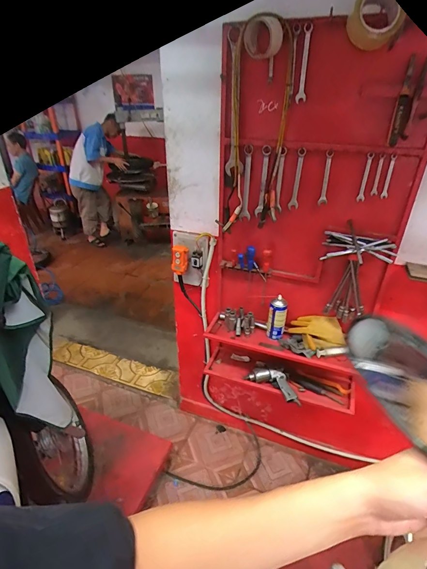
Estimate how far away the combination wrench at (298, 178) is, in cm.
99.8
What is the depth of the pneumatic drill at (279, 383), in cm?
126.4
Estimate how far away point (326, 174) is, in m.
0.956
